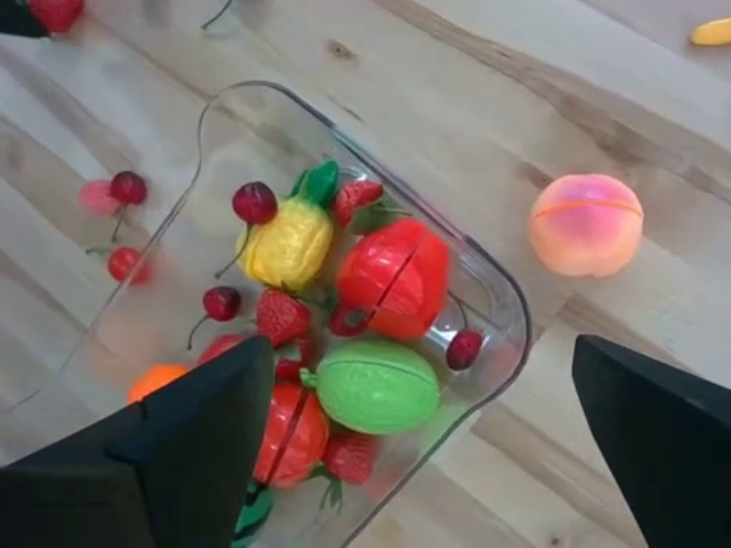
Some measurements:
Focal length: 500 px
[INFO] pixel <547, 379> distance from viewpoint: 275 mm
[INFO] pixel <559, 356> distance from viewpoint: 273 mm
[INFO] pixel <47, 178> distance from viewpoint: 380 mm
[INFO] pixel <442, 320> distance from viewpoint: 292 mm
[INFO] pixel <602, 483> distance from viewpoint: 266 mm
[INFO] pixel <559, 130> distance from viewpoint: 272 mm
